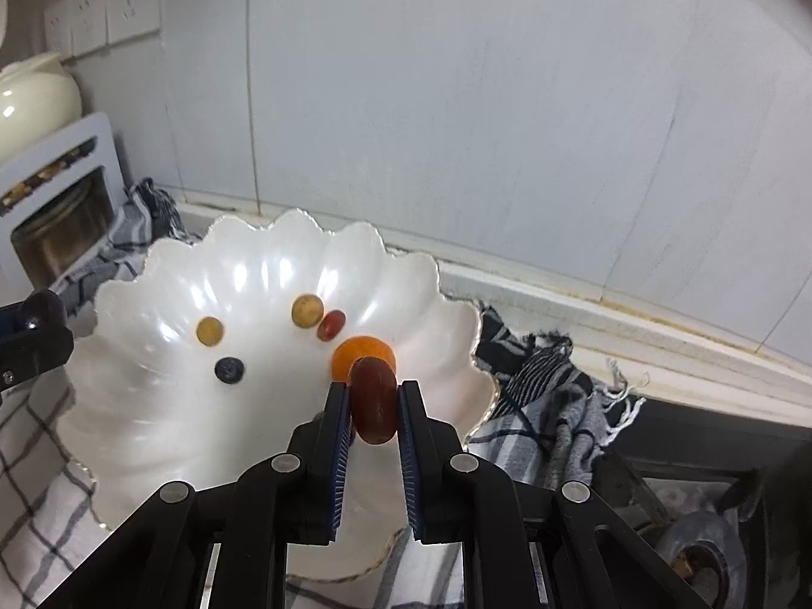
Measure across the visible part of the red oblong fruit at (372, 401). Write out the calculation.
Actual span ≈ 3.1 cm
Endpoints: (372, 356), (373, 444)
Span in the image = √((373 − 372)² + (444 − 356)²) = 88 px
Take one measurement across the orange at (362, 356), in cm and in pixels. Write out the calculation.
Actual span ≈ 4.4 cm
Endpoints: (331, 362), (392, 352)
Span in the image = √((392 − 331)² + (362 − 352)²) = 62 px
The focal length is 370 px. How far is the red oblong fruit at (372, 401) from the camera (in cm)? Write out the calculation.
Depth = focal length × actual span ÷ span in the image = 370 × 3.1 ÷ 88 = 13.0 cm
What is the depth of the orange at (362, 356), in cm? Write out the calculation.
Depth = focal length × actual span ÷ span in the image = 370 × 4.4 ÷ 62 = 26.3 cm
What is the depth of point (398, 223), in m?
0.326
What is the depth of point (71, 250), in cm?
32.4
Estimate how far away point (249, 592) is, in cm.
4.2
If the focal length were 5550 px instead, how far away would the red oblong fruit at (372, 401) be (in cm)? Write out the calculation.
Depth = focal length × actual span ÷ span in the image = 5550 × 3.1 ÷ 88 = 195.5 cm
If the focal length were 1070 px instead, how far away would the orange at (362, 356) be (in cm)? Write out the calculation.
Depth = focal length × actual span ÷ span in the image = 1070 × 4.4 ÷ 62 = 75.9 cm
